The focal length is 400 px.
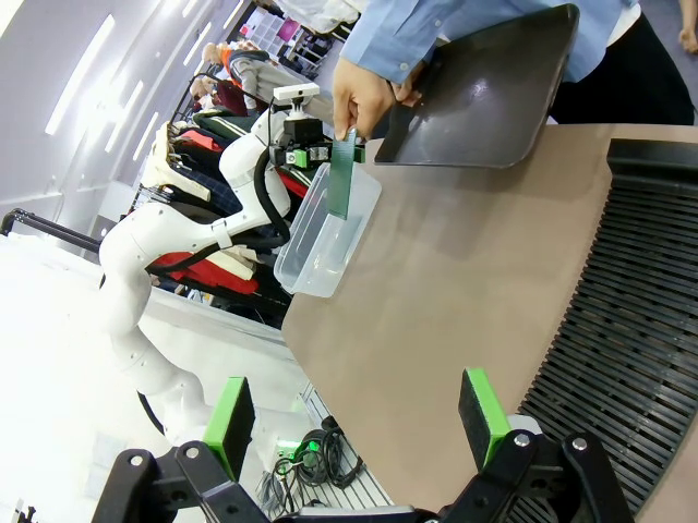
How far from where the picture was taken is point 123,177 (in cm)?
409.1

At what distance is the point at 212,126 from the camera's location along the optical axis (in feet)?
5.359

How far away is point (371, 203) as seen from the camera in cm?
86.3

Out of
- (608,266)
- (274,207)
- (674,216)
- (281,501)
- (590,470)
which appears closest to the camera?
(590,470)

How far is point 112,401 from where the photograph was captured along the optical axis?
42.68 inches

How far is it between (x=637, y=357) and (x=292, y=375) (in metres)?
1.436

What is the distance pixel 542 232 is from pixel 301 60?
5096 millimetres

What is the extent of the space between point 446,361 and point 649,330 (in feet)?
0.961

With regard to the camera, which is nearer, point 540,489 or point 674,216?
point 540,489

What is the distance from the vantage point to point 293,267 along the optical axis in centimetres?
102.3

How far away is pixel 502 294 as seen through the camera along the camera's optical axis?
490mm

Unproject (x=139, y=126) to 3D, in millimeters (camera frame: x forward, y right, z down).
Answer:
(4142, -2576, -1742)

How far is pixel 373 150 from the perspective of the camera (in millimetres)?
1016

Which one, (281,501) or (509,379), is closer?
(509,379)

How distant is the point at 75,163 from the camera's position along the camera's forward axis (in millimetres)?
3201

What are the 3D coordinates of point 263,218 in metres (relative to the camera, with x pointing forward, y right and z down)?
(0.715, -0.160, -0.094)

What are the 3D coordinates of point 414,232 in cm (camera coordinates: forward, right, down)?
(71.0, 11.9, -6.7)

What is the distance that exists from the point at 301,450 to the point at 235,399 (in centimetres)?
98.7

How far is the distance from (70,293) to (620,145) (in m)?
1.483

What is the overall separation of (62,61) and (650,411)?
12.455 feet

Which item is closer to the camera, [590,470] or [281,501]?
[590,470]

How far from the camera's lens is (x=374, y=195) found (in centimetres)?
86.0

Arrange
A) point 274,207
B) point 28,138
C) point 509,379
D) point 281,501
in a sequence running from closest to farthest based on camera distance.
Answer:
point 509,379 → point 274,207 → point 281,501 → point 28,138
